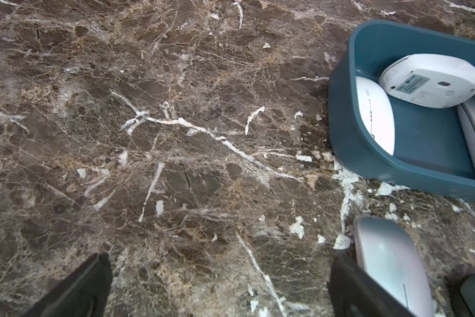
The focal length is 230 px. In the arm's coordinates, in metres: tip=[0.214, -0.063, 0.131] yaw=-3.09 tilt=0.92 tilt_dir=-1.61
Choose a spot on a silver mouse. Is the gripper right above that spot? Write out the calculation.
Silver mouse: at (394, 272)
Where the gripper would land: (202, 258)
Gap right in the picture ≈ 0.164 m
Gap up in the picture ≈ -0.011 m
Picture right, in the arm's axes = (cos(yaw), sin(yaw)) = (cos(-3.09), sin(-3.09)) = (-0.999, -0.052)
Picture up, in the arm's axes = (-sin(yaw), cos(yaw)) = (0.052, -0.999)
Move = gap right · picture right + gap up · picture up = 0.164 · (-0.999, -0.052) + (-0.011) · (0.052, -0.999) = (-0.164, 0.002) m
Target = tip + move = (0.214, -0.063) + (-0.164, 0.002) = (0.050, -0.061) m
Length of the move = √((-0.164)² + 0.002²) = 0.164 m
Lined up (within 0.02 m)? 0.164 ≥ 0.02, so no
